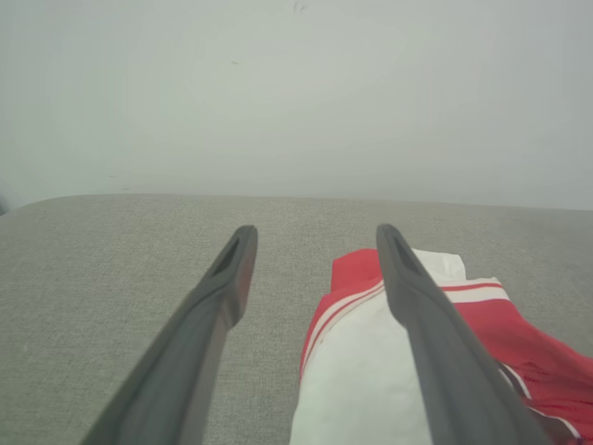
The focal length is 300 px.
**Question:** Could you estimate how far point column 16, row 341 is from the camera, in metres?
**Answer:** 0.239 metres

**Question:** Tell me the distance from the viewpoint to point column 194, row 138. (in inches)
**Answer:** 23.6 inches

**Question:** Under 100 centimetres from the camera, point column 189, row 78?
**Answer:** Yes

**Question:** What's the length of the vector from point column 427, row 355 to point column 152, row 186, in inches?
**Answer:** 27.2 inches

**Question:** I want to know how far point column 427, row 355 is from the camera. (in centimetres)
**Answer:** 6.4 centimetres

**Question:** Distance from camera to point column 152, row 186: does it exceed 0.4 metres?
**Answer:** Yes

